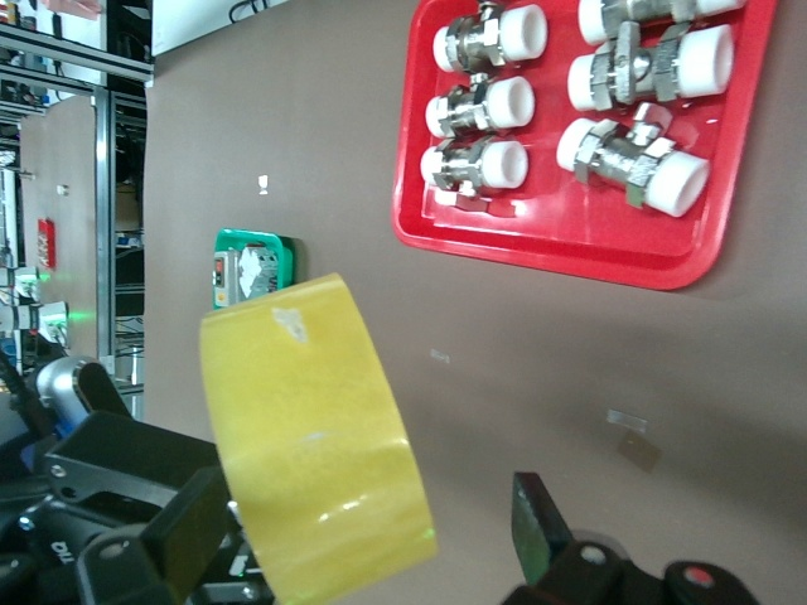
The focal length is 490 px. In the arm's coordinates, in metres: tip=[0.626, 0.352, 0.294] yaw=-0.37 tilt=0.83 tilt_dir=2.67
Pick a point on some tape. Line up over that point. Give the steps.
Tape: pixel (323, 478)
Where the gripper would land: (681, 368)
Offset right in the picture ≈ 0.019 m (as if seen from straight overhead; perspective puts the point's pixel left of the landing spot)
Offset up in the picture ≈ 0.016 m (as if seen from straight overhead; perspective puts the point's pixel below the landing spot)
Picture right, in the arm's axes = (cos(yaw), sin(yaw)) = (cos(-0.37), sin(-0.37)) = (0.932, -0.362)
Picture up, in the arm's axes = (-sin(yaw), cos(yaw)) = (0.362, 0.932)
Move = offset right × picture right + offset up × picture up = 0.019 × (0.932, -0.362) + 0.016 × (0.362, 0.932) = (0.024, 0.008) m
New position = tip + move = (0.626, 0.352) + (0.024, 0.008) = (0.650, 0.360) m
Distance to move = √(0.024² + 0.008²) = 0.025 m
Already lined up (within 0.02 m)? 0.025 ≥ 0.02, so no
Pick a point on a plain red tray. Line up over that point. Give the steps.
Plain red tray: pixel (570, 227)
Where the gripper would land: (681, 368)
Offset right in the picture ≈ -0.086 m
Offset up in the picture ≈ 0.112 m
Picture right, in the arm's axes = (cos(yaw), sin(yaw)) = (cos(-0.37), sin(-0.37)) = (0.932, -0.362)
Picture up, in the arm's axes = (-sin(yaw), cos(yaw)) = (0.362, 0.932)
Move = offset right × picture right + offset up × picture up = -0.086 × (0.932, -0.362) + 0.112 × (0.362, 0.932) = (-0.040, 0.136) m
New position = tip + move = (0.626, 0.352) + (-0.040, 0.136) = (0.586, 0.488) m
Distance to move = √((-0.040)² + 0.136²) = 0.142 m
Already lined up (within 0.02 m)? 0.142 ≥ 0.02, so no
